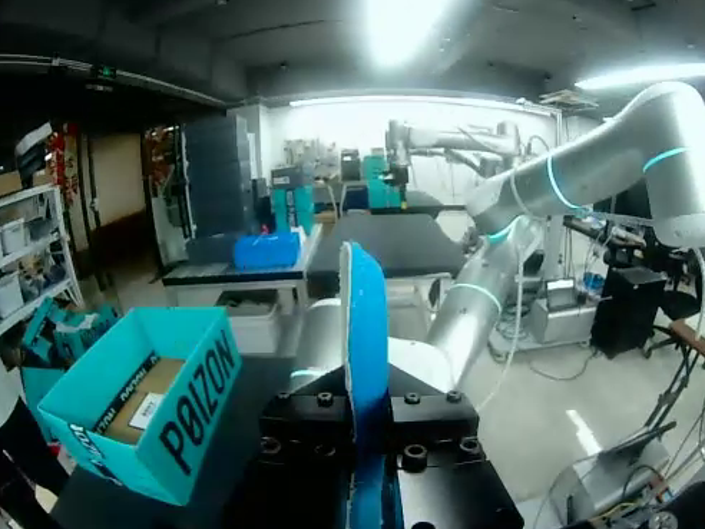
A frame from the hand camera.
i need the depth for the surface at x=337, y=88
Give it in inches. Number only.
205.9
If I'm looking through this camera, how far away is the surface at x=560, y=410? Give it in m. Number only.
1.157
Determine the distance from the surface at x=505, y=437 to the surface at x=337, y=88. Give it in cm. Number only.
603.4
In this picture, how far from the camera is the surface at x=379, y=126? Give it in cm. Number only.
575.9
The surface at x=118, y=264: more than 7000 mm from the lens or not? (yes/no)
No
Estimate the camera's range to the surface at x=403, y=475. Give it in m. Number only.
0.065
